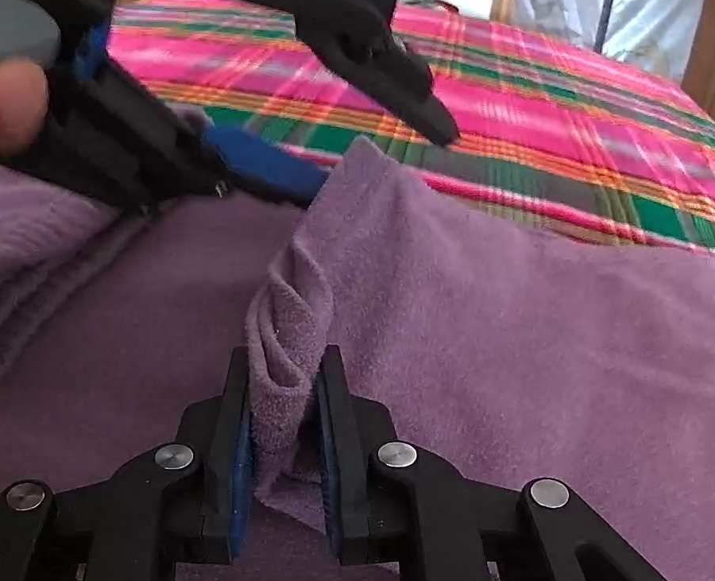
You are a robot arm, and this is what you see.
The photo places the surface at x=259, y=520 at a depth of 4 inches.
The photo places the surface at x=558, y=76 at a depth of 18 inches.
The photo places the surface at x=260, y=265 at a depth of 7 inches.
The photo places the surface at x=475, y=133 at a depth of 12 inches.
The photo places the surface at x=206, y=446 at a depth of 3 inches.
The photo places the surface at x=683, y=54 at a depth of 56 inches.
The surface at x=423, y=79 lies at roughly 5 inches from the camera.
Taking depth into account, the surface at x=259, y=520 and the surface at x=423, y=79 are 5 inches apart.
